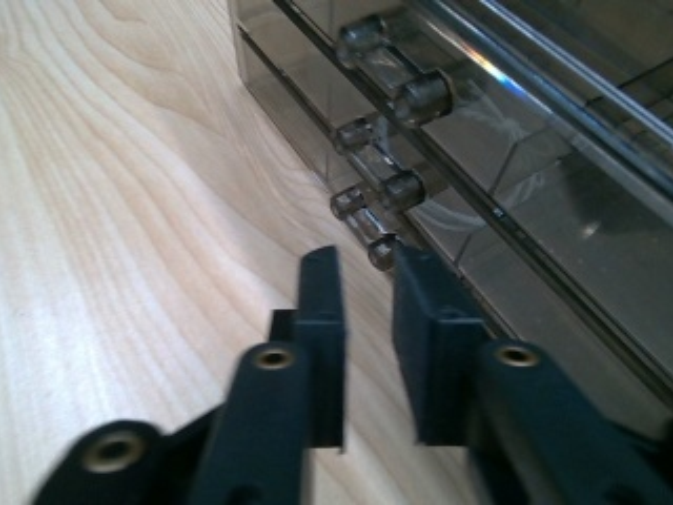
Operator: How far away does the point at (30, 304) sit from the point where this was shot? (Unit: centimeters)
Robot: From where the picture was taken, the point at (30, 304) is about 17.1 centimeters away.
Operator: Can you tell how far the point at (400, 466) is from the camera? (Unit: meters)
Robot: The point at (400, 466) sits 0.146 meters from the camera.
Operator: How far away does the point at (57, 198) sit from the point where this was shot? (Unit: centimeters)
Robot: The z-distance from the camera to the point at (57, 198) is 19.6 centimeters.
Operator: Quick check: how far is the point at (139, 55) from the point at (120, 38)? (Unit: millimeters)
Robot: A string stretched from the point at (139, 55) to the point at (120, 38) would measure 21 millimeters.
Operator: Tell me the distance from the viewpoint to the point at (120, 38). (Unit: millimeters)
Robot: The z-distance from the camera to the point at (120, 38) is 253 millimeters.
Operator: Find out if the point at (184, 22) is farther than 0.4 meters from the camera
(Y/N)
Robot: N
